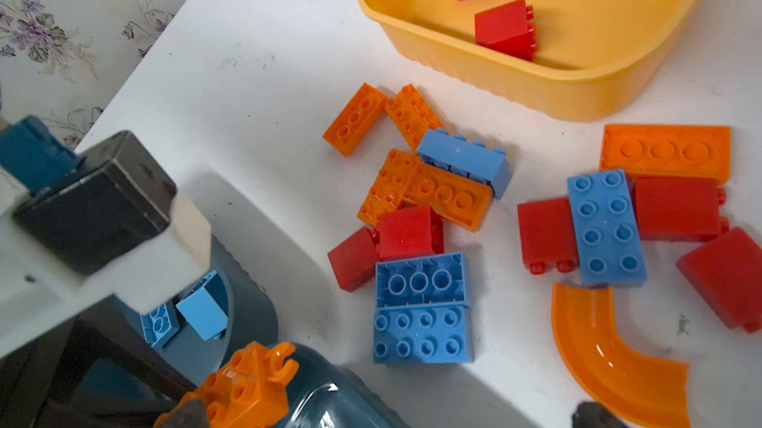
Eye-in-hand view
At full length, the blue brick seen at (x=605, y=224) measures close to 6.4 cm.
